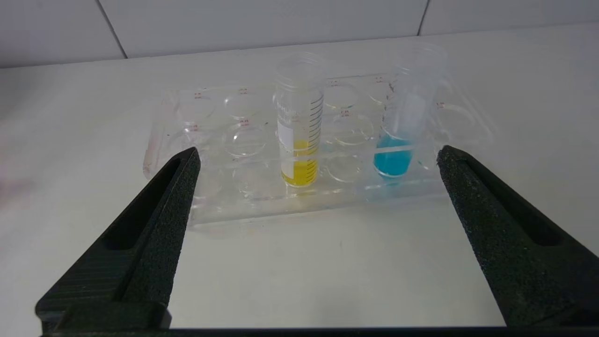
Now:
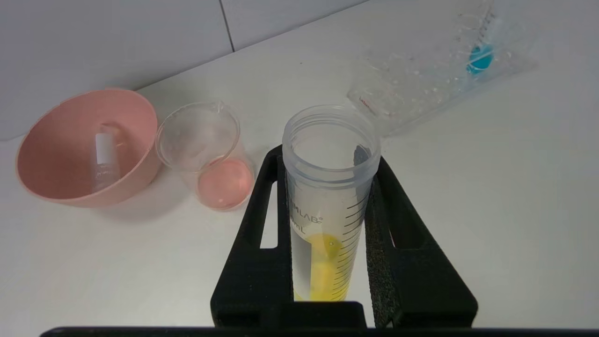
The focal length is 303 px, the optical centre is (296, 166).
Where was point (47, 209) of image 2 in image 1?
out of view
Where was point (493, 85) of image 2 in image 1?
[416, 208]
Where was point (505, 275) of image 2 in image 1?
out of view
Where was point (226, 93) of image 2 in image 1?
[69, 100]
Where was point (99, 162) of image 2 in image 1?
out of view
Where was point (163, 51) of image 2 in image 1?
[20, 29]
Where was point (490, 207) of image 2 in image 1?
out of view
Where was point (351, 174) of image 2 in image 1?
moved
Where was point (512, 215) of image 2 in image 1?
out of view
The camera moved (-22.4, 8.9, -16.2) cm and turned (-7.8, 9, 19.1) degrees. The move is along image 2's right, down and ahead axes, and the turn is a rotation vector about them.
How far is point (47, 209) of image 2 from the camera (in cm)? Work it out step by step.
Match in image 1: out of view, so can't triangulate
Estimated depth ~ 38.2 cm
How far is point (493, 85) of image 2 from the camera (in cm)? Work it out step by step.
Match in image 1: (416, 208)
Lens distortion: small
Without the rotation = (416, 208) rotated by (7.8, -9, -19.1) degrees = (364, 134)
Disparity in x = 364 - 493 = -129 px
Pixels from centre = 364 - 296 = 68 px
Depth = (focal length * move right - pixels from centre * move ahead) / disparity = (303 * (-22.4) - 68 * (-16.2)) / (-129) = (-6787.2 - (-1101.6)) / (-129) = -5685.6 / (-129) = 44.1 cm
